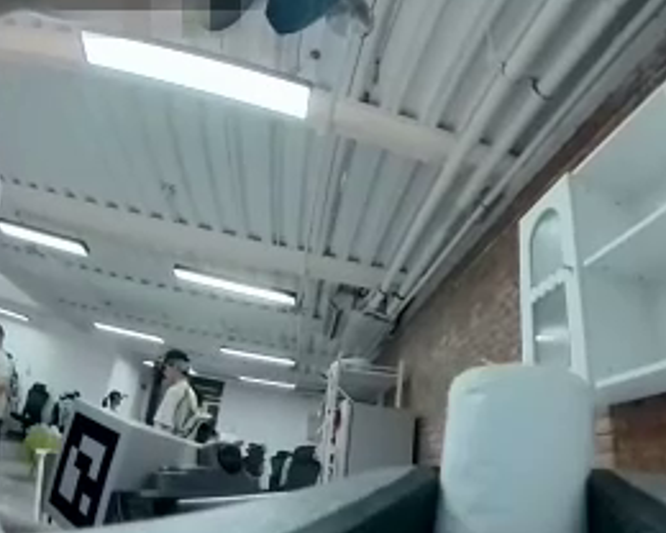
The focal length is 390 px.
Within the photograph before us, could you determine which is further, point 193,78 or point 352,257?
point 352,257

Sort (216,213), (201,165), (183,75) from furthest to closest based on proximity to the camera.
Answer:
(216,213)
(201,165)
(183,75)

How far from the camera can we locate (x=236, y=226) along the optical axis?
393.0cm

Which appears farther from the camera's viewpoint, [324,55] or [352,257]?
[352,257]

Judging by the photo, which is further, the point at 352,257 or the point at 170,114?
the point at 352,257

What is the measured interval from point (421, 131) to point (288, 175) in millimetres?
1214

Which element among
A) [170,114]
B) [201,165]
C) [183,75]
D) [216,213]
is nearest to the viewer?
[183,75]

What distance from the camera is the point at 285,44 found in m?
2.032

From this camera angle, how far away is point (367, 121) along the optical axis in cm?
219.8

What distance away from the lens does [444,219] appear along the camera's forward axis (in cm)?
253.9

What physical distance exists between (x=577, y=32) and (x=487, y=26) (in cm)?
57.4

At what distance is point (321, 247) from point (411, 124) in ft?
6.045

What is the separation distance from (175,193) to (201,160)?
0.629 meters

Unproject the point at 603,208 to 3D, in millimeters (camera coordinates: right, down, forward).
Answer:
(772, -183, 949)

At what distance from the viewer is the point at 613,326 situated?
0.784 m

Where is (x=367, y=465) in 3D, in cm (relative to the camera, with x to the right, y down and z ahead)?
(17.5, 149.5, 285.9)

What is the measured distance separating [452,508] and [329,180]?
2.997 m

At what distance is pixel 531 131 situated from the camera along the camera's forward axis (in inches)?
64.34

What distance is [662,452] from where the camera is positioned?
726mm

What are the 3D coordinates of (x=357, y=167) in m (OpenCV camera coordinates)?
(0.148, -0.692, 2.811)

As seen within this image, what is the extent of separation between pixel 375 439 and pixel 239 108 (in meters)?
2.526

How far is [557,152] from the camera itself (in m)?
1.704

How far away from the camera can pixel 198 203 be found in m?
3.738
